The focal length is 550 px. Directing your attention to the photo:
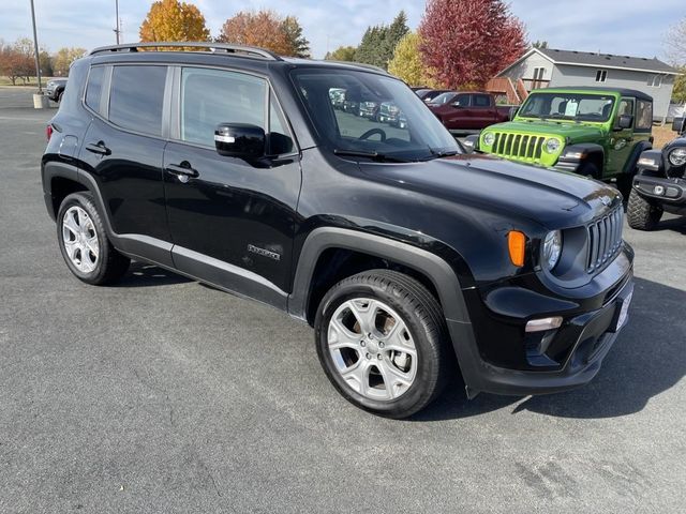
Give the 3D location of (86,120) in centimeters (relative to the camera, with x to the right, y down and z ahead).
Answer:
(-200, -107, 426)

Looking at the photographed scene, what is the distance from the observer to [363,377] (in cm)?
297

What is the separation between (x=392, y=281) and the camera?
2.76m

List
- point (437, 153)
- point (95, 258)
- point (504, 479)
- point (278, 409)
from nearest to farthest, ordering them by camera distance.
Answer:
point (504, 479) < point (278, 409) < point (437, 153) < point (95, 258)

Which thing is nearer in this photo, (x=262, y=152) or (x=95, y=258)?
(x=262, y=152)

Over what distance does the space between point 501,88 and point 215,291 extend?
4124cm

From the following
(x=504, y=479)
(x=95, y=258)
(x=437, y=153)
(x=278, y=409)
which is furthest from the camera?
(x=95, y=258)

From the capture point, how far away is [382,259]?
9.53ft

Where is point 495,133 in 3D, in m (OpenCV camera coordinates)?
(2.46, -1.99, 8.80)

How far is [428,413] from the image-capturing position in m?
2.99

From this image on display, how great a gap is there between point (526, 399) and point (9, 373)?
3.04m

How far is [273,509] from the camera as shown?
228 cm

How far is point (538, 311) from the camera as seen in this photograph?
2.49 meters

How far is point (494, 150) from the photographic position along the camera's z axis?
28.9 feet

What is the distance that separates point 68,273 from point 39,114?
22.1 meters

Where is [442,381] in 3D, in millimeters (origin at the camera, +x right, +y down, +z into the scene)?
(495, 624, 2729)

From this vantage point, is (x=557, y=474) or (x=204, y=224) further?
(x=204, y=224)

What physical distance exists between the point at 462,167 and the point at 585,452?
1678mm

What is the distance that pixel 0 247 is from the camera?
5504mm

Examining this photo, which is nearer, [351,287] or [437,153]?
[351,287]

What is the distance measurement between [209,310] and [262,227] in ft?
4.29

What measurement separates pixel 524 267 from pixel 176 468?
6.03ft

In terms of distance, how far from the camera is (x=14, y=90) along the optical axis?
47000 mm
